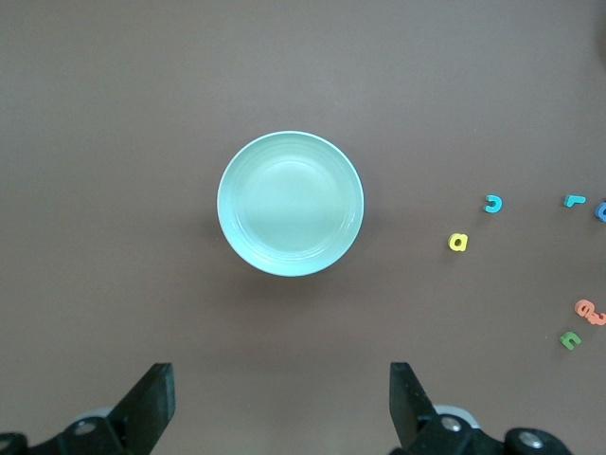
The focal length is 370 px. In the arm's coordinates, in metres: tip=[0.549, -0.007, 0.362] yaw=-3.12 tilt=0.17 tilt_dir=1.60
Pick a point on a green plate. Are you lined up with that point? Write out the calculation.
Green plate: at (289, 203)
Spot straight below the gripper: (297, 210)
Error right in the image: about -0.012 m
Error up in the image: about 0.011 m
Image right, in the arm's axes = (cos(yaw), sin(yaw)) = (cos(-3.12), sin(-3.12)) = (-1.000, -0.022)
Image up, in the arm's axes = (-sin(yaw), cos(yaw)) = (0.022, -1.000)
Move = error right * image right + error up * image up = -0.012 * (-1.000, -0.022) + 0.011 * (0.022, -1.000) = (0.012, -0.011) m
Target = tip + move = (0.549, -0.007) + (0.012, -0.011) = (0.561, -0.018) m
Length of the move = sqrt(0.012^2 + (-0.011)^2) = 0.016 m
Lined up (within 0.02 m)? 0.016 < 0.02, so yes
